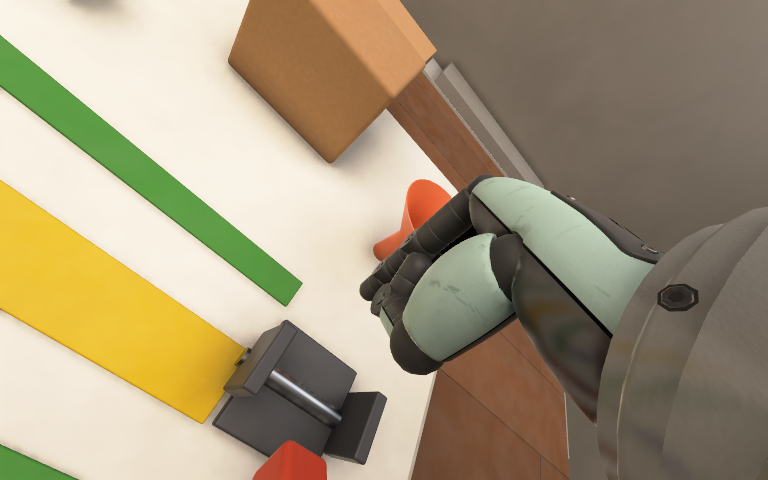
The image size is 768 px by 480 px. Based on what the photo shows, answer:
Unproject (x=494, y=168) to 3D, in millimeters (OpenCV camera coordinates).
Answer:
(306, -198, 830)

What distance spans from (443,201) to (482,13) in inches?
58.82

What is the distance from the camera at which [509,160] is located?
1590mm

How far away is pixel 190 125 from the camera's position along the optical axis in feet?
0.94

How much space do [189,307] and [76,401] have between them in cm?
7.6

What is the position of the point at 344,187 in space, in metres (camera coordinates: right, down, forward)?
(-0.051, -0.068, 0.389)

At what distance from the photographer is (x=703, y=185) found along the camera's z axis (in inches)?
60.19

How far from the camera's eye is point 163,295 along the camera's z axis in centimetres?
22.1

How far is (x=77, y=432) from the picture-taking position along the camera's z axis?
0.570 feet

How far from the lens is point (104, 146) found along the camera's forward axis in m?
0.23

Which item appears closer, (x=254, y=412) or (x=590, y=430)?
(x=254, y=412)

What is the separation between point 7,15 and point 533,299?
1.305 feet

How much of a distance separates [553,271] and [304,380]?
25.1cm

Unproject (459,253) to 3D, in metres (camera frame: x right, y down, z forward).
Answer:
(0.020, 0.004, 0.080)

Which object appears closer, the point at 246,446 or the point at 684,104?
the point at 246,446

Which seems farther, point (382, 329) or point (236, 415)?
point (382, 329)

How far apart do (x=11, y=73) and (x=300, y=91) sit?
213mm

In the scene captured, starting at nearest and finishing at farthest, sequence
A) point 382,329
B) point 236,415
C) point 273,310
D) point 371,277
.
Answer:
point 371,277 → point 236,415 → point 273,310 → point 382,329

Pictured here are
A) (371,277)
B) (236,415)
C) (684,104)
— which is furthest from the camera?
(684,104)

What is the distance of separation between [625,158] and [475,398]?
1732 millimetres

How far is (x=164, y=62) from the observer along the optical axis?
0.961 ft

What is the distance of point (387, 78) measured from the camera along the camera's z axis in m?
0.30

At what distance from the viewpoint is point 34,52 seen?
22.8 centimetres
